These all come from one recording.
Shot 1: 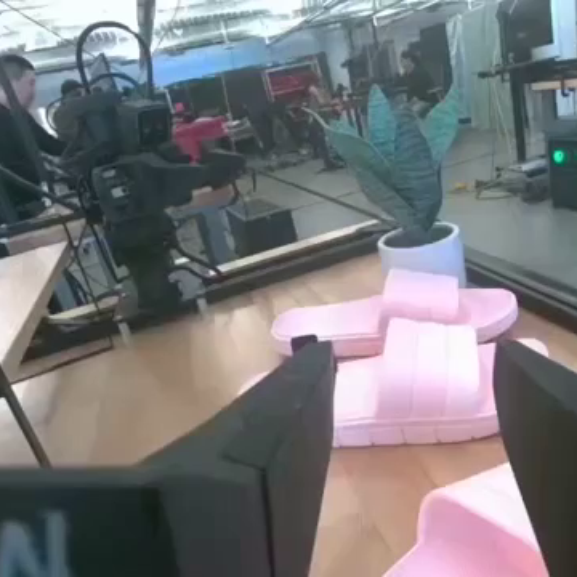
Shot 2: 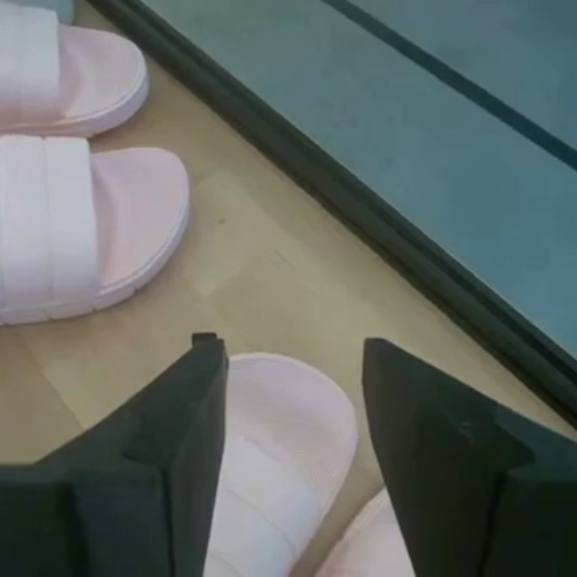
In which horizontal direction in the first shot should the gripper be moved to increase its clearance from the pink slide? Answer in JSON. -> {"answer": "left"}
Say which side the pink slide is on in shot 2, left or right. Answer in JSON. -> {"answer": "left"}
